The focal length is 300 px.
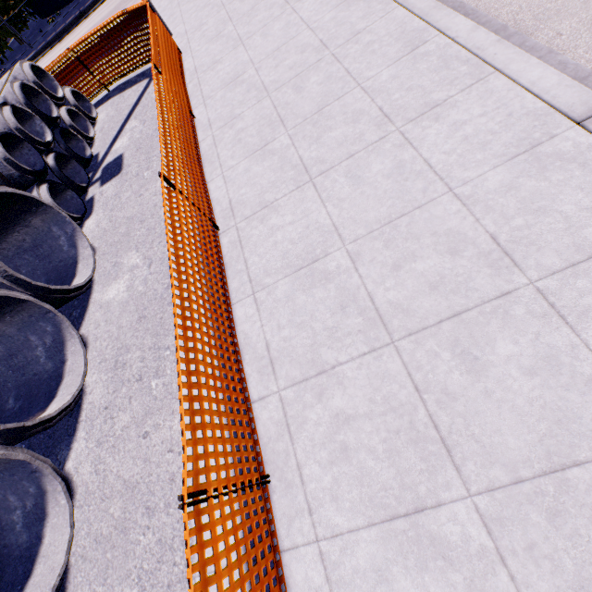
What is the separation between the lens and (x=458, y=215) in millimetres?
3016

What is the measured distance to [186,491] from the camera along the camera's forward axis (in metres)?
1.83

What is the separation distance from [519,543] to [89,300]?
21.1 feet

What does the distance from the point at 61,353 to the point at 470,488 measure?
5759 millimetres

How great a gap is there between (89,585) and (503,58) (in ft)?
25.0

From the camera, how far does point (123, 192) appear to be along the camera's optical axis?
6.45 meters

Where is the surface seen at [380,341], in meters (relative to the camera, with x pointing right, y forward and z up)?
(0.81, 2.84, -0.44)

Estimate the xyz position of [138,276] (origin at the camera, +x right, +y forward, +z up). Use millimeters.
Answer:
(-2693, 5055, 340)

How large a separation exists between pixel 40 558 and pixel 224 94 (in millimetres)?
7807

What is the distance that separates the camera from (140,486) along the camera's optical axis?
3.45 metres

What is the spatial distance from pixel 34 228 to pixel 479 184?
7378mm

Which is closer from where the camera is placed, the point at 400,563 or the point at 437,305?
the point at 400,563

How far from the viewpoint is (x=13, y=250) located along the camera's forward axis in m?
5.89

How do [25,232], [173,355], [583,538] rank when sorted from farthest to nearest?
1. [25,232]
2. [173,355]
3. [583,538]

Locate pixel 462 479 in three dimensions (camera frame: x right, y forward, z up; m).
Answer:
(1.24, 2.20, -1.37)

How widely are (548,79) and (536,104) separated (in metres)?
0.33

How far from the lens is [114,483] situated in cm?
361

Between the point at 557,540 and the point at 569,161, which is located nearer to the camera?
the point at 557,540

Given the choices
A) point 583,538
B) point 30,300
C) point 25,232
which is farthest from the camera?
point 25,232

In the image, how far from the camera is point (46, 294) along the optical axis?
471 cm

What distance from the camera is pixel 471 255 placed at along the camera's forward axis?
9.22ft

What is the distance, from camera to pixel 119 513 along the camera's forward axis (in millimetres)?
3420

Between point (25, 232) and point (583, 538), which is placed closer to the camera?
point (583, 538)
